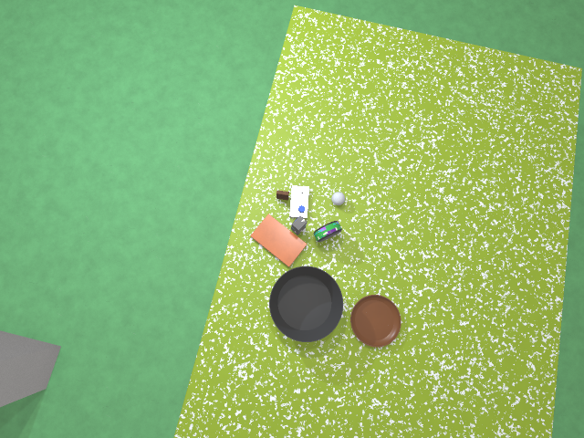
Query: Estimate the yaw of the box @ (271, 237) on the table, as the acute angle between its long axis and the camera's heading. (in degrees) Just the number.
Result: 56
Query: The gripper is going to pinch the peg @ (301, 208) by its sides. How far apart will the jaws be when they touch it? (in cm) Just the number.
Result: 2.1
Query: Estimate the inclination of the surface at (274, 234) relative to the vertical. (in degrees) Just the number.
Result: 90
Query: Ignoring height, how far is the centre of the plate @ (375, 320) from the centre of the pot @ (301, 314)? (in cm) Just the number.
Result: 21.7
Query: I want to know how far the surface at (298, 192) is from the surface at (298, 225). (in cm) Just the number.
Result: 14.4
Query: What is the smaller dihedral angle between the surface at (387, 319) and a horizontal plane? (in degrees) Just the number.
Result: 0
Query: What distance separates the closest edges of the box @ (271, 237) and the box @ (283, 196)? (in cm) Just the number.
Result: 5.9
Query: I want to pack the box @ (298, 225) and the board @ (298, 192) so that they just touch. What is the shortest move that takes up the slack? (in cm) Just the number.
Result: 1.0
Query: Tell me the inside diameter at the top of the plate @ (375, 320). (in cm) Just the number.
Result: 14.7
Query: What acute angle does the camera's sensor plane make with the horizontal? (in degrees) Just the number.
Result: 12
